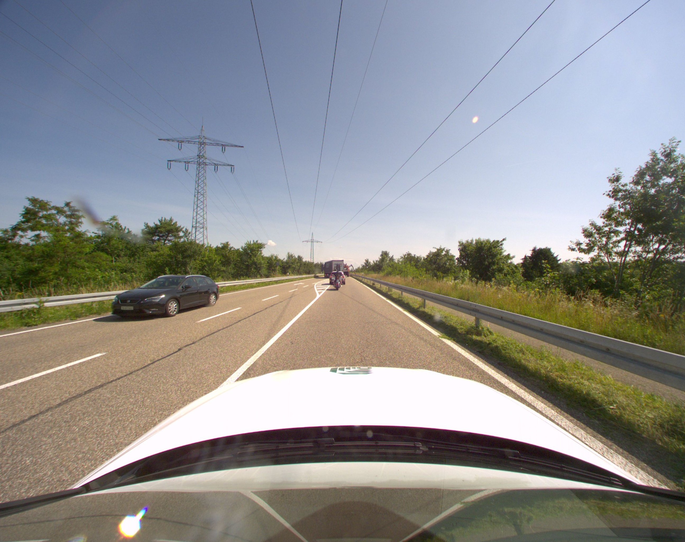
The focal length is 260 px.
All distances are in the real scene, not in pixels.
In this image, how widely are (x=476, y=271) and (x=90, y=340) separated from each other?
3040 cm

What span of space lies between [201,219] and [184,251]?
3732 centimetres

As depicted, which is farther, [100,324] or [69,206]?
[69,206]

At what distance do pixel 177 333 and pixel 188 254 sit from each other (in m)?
21.3

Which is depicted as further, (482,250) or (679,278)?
(482,250)

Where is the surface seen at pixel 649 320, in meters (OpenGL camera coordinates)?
(6.40, -1.02, -5.22)

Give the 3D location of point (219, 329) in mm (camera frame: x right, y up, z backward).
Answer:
(-3283, -1551, -6944)

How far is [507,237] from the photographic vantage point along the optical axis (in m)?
26.9

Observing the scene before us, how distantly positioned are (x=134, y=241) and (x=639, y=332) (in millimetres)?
45174

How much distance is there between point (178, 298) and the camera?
9498 mm

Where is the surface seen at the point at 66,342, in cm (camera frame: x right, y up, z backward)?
(-608, -156, -579)

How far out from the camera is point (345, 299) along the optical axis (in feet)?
44.5

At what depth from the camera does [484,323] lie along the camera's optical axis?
5.89m

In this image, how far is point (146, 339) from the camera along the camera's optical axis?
5.94 m

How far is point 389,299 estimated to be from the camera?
13.3 metres

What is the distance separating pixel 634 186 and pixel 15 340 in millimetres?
25715

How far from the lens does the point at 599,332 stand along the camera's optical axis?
20.0ft

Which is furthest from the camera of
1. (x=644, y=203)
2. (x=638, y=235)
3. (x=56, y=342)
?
(x=638, y=235)

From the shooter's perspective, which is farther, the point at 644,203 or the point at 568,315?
the point at 644,203

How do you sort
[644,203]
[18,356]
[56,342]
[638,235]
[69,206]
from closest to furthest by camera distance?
[18,356]
[56,342]
[644,203]
[638,235]
[69,206]

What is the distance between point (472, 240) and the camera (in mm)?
32141

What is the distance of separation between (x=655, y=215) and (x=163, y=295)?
20.7 m

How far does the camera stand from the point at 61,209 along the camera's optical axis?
1541cm
